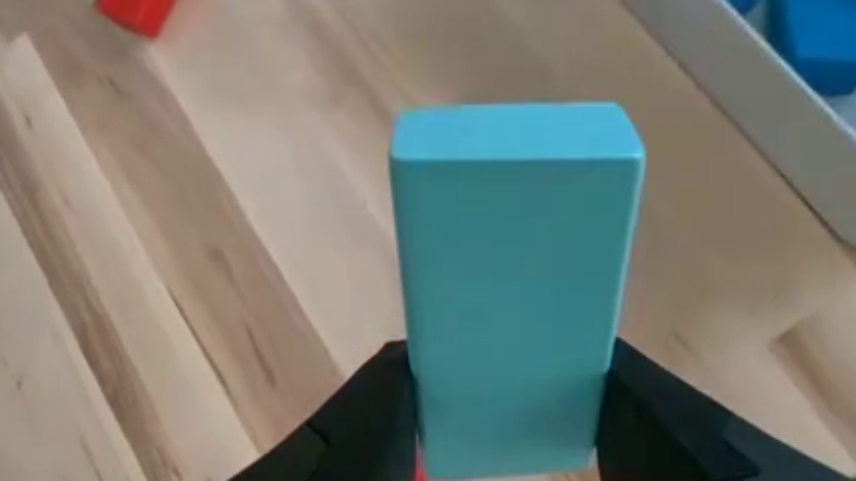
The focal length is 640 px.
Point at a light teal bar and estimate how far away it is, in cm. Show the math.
Location: (515, 286)
Edges: (403, 291), (622, 291)
Size in pixels = 622 - 403 = 219 px
Physical size ≈ 2.9 cm
Distance from the camera = focal length * physical size / size in pixels = 640 * 2.9 / 219 = 8.5 cm
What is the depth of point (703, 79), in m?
0.241
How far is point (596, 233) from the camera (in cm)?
7.9
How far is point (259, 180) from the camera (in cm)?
26.4
